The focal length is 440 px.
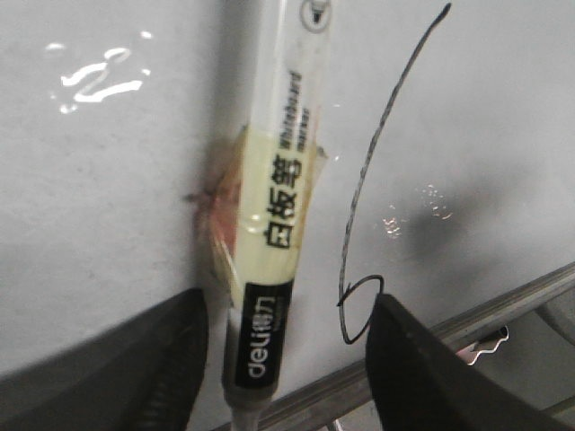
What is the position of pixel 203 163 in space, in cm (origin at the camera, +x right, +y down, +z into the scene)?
(-1.9, -0.7, 9.8)

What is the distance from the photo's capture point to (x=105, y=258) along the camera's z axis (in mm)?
94

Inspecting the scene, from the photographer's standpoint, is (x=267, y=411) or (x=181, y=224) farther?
(x=267, y=411)

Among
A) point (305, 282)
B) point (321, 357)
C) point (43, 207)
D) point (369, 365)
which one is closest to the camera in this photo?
point (43, 207)

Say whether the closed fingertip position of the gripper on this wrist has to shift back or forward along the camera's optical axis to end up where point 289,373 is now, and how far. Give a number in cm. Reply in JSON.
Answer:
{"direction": "forward", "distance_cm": 3.1}

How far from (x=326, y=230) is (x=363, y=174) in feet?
0.064

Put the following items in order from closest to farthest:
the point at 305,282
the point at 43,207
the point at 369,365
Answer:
the point at 43,207
the point at 369,365
the point at 305,282

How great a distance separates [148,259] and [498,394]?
0.073 m

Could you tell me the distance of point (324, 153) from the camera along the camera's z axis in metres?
0.117

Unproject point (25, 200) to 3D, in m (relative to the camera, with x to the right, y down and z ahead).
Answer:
(-0.047, 0.001, 0.081)

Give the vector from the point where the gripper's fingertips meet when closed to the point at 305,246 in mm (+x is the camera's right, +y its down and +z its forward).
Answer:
(5, -19, 10)

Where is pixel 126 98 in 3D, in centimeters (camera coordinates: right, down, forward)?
(-3.0, -1.9, 8.4)

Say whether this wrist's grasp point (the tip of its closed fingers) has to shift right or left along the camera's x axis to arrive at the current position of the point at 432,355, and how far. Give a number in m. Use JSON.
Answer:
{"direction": "right", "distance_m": 0.027}

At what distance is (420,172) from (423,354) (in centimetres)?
7.7

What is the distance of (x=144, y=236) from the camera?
0.097m

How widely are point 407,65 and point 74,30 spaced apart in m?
0.084

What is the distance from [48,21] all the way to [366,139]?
0.081 metres

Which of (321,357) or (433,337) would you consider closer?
(433,337)

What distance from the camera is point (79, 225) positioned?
0.088 m

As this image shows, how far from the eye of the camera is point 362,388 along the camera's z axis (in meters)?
0.171

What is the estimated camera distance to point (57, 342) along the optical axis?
0.308 feet

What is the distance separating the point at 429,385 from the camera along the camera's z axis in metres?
0.075

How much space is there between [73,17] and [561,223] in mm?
263

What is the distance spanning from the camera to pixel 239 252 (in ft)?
0.289

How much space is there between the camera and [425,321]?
7.64 inches

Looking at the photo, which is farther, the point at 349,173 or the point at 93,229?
the point at 349,173

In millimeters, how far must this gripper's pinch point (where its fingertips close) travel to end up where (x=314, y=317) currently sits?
28
